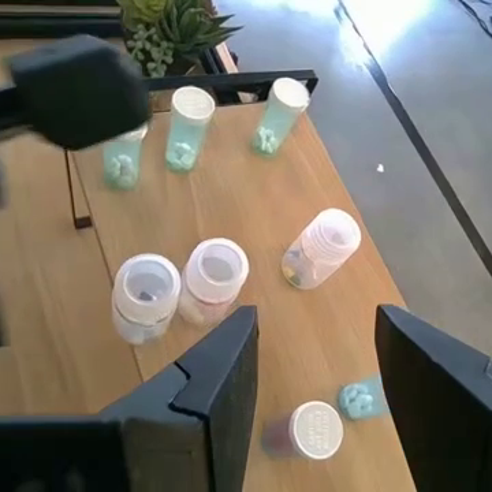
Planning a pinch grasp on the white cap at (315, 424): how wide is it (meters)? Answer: About 0.026 m
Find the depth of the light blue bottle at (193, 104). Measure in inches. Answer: About 10.8 in
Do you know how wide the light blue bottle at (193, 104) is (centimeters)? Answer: About 2.2 cm
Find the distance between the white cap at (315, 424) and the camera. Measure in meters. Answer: About 0.212 m
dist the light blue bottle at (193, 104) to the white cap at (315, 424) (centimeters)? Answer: About 19.7 cm
